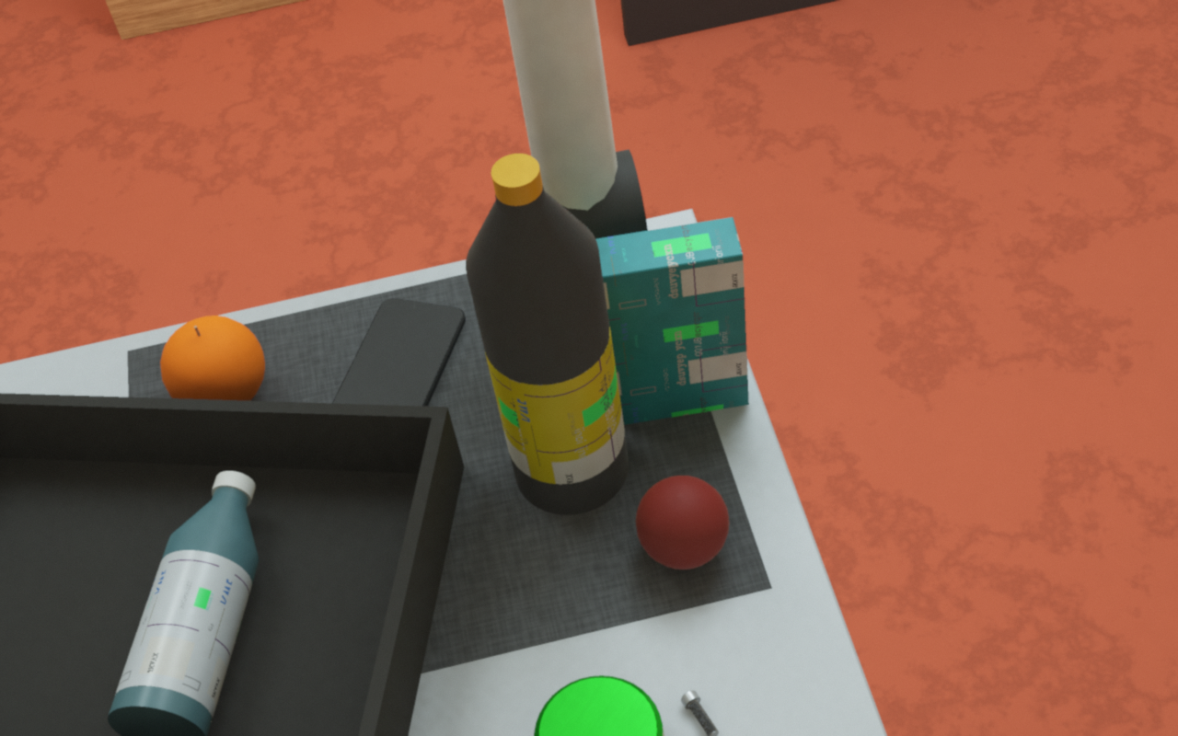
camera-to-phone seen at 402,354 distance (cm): 127.2
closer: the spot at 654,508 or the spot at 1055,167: spot at 654,508
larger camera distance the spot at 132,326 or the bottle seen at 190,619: spot at 132,326
